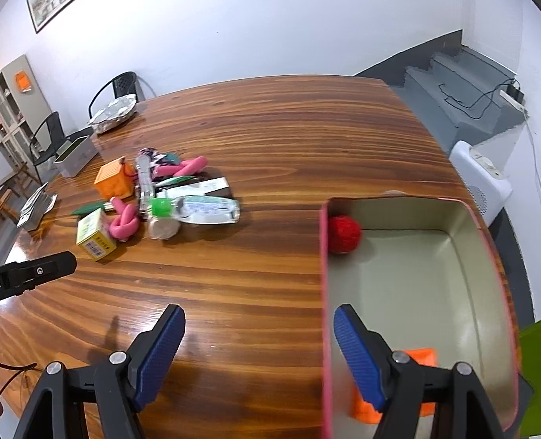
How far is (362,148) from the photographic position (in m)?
0.381

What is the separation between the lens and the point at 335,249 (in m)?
0.232

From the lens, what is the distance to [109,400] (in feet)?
0.146

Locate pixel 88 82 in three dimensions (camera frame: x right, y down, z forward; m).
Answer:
(-1.884, -1.537, 1.737)

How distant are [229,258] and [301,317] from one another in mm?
104

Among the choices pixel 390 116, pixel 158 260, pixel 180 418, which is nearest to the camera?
pixel 180 418

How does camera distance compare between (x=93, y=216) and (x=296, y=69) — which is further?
(x=296, y=69)

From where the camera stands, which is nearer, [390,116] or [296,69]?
[390,116]

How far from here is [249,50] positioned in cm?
155.5

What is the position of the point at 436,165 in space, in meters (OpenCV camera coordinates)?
(0.287, -0.100, 0.344)

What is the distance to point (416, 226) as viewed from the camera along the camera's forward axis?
256 mm

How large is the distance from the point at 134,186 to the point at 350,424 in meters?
0.449

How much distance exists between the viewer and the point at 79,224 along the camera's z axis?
27.7 centimetres

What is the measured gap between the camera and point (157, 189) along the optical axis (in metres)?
0.340

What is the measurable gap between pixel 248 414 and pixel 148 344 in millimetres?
147

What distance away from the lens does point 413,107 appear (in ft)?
4.469

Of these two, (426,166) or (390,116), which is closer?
(426,166)

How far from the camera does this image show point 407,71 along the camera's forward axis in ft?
4.569

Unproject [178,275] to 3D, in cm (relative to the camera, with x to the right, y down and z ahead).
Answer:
(-10.5, 6.3, 25.8)

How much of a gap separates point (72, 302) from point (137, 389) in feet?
0.998

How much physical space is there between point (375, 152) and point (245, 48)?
1.723 meters

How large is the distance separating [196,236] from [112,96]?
2.490 m

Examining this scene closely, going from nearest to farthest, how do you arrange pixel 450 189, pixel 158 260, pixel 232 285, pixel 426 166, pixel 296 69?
pixel 232 285 → pixel 158 260 → pixel 450 189 → pixel 426 166 → pixel 296 69
